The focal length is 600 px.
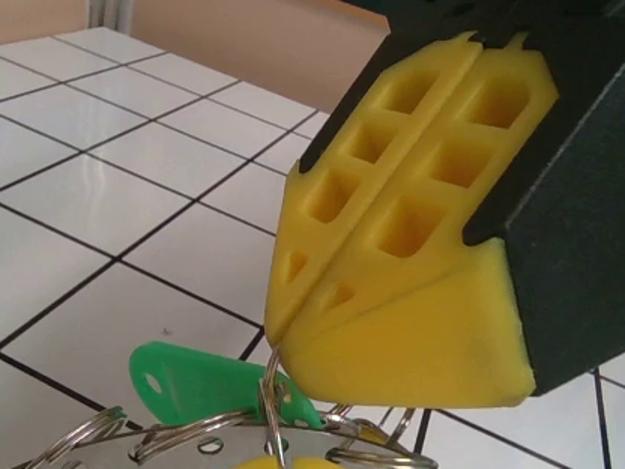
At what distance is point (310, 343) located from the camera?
3.68 inches

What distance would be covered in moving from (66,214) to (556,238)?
13.79 inches

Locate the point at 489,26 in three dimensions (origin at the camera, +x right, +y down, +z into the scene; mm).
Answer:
(31, -36, 107)

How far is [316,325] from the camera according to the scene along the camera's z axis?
9.3cm

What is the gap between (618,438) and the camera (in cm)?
34.4

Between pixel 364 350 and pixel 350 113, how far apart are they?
1.92 inches

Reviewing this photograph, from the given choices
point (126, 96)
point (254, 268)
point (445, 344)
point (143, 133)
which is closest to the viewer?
point (445, 344)

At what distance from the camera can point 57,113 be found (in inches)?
19.62

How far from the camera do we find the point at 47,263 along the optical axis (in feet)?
1.09

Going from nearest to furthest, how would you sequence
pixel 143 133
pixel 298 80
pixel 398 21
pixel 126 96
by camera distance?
pixel 398 21, pixel 143 133, pixel 126 96, pixel 298 80

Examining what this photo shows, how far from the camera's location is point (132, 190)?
0.43 meters

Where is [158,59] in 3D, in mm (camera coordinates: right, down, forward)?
(-178, -202, 689)

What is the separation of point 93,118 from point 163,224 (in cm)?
16.8

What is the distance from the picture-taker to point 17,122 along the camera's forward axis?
466 mm

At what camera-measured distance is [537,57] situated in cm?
9.5

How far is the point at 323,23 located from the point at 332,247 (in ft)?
2.17

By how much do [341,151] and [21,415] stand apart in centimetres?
20.6

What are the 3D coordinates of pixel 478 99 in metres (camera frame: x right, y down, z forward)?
(0.027, -0.022, 0.100)

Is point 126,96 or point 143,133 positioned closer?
point 143,133

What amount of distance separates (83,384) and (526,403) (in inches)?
9.69

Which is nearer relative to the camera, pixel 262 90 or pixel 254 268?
pixel 254 268

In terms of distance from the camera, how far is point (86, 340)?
11.45 inches

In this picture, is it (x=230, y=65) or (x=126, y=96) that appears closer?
(x=126, y=96)
